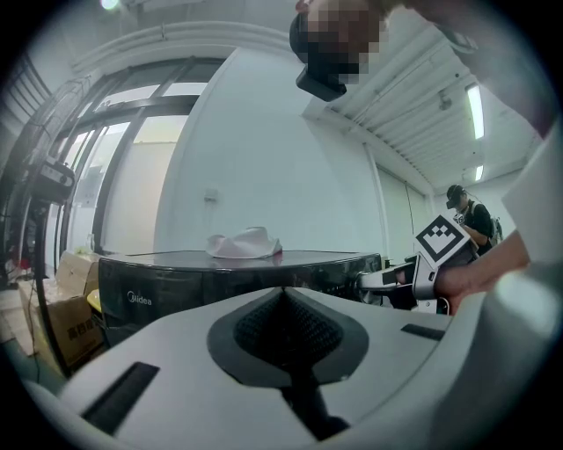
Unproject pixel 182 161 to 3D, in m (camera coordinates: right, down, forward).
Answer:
(-0.800, -0.506, 0.875)

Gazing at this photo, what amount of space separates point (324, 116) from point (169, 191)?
6.482ft

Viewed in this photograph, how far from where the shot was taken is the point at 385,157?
2.065 m

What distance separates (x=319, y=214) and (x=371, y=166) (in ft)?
4.803

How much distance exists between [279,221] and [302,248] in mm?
304

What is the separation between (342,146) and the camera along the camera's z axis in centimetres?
159.5

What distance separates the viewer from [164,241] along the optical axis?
2.487 feet

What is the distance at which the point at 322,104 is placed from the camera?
1230 millimetres

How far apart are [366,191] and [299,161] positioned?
1.053 m

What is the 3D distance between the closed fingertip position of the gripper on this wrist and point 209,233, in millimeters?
929

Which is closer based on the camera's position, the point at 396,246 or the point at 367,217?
the point at 367,217

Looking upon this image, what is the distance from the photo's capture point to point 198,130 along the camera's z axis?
953 millimetres

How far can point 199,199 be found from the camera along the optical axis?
2.921 ft

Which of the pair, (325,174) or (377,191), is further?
(377,191)

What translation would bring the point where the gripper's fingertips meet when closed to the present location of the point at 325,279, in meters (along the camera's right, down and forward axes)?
(0.049, 0.021, 0.052)

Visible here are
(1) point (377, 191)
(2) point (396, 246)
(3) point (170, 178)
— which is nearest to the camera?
(3) point (170, 178)

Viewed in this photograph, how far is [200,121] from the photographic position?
0.968m

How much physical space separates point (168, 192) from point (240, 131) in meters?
0.845

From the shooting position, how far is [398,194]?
2.371m

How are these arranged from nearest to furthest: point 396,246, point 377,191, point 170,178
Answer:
point 170,178
point 377,191
point 396,246

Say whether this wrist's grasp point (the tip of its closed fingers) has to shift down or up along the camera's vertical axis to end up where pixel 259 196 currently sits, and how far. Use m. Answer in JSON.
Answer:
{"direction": "up", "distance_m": 0.273}

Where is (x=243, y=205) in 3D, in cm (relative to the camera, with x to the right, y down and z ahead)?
(-29.4, -14.1, 99.7)

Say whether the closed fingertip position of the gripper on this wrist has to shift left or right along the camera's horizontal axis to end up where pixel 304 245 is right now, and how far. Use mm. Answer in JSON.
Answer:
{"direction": "right", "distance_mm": 194}

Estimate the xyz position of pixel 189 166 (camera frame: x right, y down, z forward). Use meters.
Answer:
(-0.732, -0.456, 0.893)

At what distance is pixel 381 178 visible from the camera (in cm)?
217.6

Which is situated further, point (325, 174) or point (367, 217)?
point (367, 217)

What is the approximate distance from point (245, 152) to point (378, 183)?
6.456 ft
